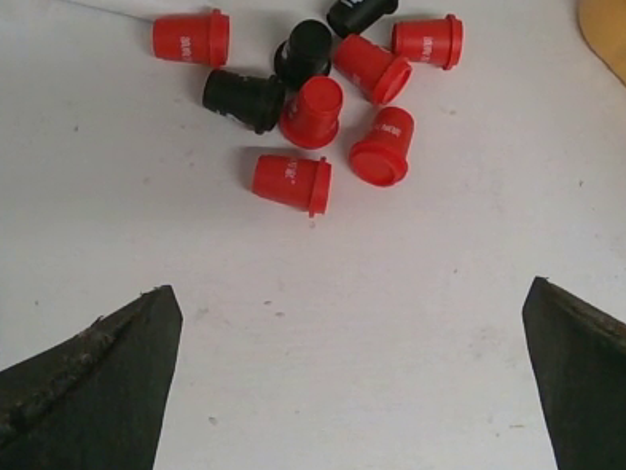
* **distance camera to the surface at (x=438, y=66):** 17 inches
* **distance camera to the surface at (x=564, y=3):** 18 inches
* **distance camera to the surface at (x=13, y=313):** 13 inches
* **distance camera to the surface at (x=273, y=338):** 14 inches
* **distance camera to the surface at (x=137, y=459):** 5 inches
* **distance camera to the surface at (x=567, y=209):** 17 inches
